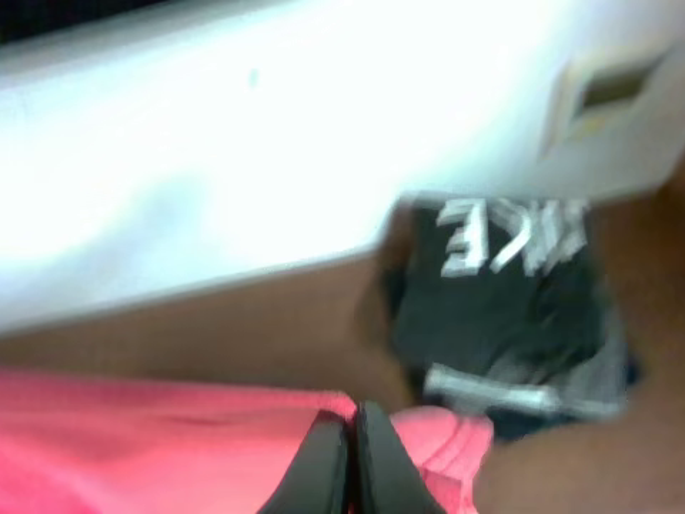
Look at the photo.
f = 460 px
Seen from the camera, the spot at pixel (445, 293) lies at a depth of 54.0cm.
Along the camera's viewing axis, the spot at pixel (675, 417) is 52.9cm out.
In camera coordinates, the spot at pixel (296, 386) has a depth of 63.5cm.
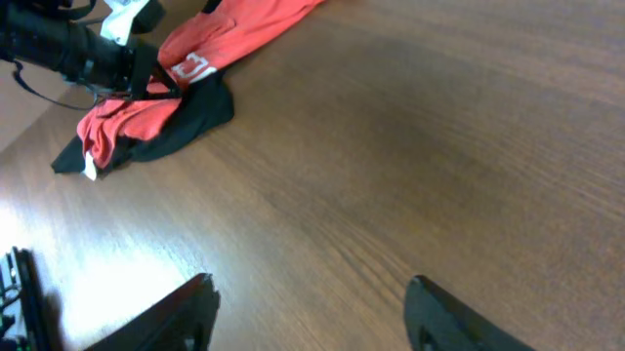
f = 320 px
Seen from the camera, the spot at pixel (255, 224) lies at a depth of 36.9cm.
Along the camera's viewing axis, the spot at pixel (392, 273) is 29.0cm out.
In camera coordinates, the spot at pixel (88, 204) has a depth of 50.2cm.
